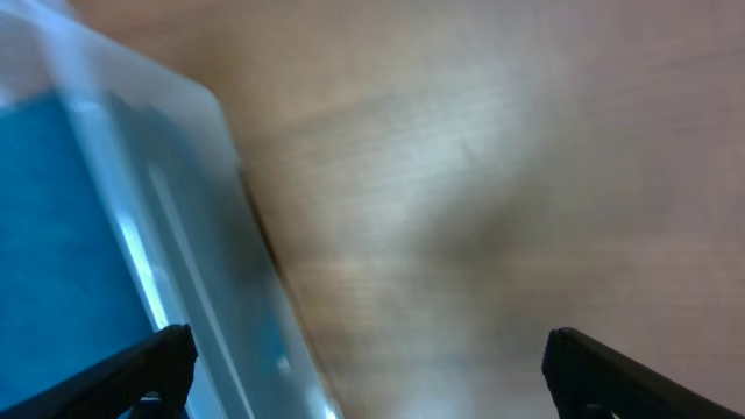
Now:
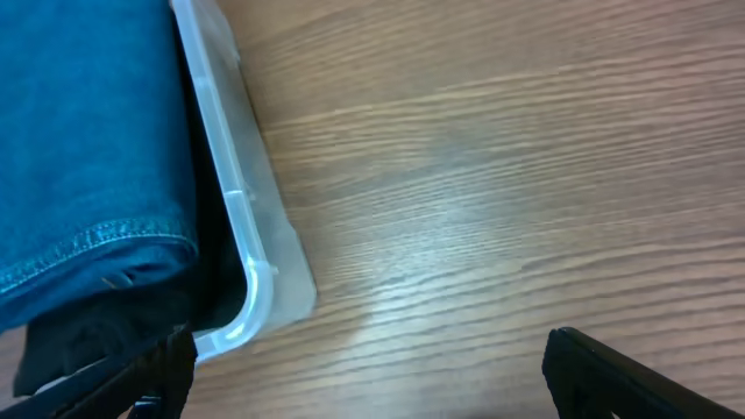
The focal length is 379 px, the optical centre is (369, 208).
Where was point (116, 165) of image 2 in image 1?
out of view
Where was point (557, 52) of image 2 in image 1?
[695, 208]
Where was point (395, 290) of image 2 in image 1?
out of view
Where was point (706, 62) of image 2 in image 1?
out of view
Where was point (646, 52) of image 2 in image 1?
out of view
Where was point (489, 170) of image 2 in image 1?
hidden
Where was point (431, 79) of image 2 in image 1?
[504, 226]
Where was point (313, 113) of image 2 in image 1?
[346, 254]
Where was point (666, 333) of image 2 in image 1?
out of view
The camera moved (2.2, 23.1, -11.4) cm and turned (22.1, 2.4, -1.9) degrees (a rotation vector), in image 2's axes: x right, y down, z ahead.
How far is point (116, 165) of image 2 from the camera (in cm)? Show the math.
Same point in image 1: out of view, so can't triangulate
Estimated depth ~ 21.7 cm
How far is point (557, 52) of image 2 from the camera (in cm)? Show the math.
Same point in image 1: (695, 208)
Lens distortion: small
Corrected for the turn = (695, 208) rotated by (-22.1, -2.4, 1.9) degrees = (691, 371)
Parallax in y = 371 - 52 = 319 px
Pixels from centre = 371 - 208 = 163 px
Depth = (focal length * move down - pixels from centre * move ahead) / parallax = (379 * 23.1 - 163 * (-11.4)) / 319 = (8754.9 - (-1858.2)) / 319 = 10613.1 / 319 = 33.3 cm
